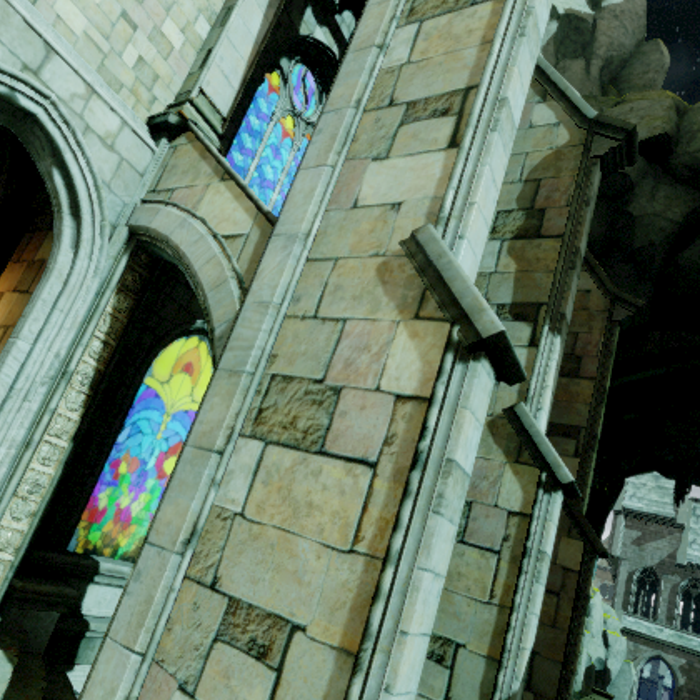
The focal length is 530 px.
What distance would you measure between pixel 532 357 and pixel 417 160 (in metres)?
4.25

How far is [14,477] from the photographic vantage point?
21.3 ft

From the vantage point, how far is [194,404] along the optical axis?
11.6 m

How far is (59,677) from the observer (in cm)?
664

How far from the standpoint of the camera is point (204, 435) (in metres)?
5.08

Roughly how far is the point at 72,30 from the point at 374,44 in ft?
14.0

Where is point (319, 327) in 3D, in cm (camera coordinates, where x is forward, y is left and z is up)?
(516, 31, 20)

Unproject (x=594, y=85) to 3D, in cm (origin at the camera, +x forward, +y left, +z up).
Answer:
(1870, -794, 857)

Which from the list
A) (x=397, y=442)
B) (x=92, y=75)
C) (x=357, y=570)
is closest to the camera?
(x=357, y=570)

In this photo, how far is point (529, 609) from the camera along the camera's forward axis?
705 cm

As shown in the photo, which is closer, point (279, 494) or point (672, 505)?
point (279, 494)

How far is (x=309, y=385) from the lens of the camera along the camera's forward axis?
488 cm

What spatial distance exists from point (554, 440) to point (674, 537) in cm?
4196

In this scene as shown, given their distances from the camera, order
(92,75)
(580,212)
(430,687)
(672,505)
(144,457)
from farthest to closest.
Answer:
(672,505), (144,457), (580,212), (92,75), (430,687)

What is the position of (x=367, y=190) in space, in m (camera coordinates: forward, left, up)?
(5.76, -0.16, 1.65)

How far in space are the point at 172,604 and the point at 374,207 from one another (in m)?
4.23

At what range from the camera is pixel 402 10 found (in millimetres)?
6998

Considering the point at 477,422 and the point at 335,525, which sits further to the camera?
the point at 477,422

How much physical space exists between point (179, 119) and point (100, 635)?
8037mm

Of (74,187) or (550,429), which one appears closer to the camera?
(74,187)

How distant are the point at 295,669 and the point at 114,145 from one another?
7264 millimetres

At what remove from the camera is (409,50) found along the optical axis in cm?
655

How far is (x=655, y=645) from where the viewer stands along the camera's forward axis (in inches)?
1675
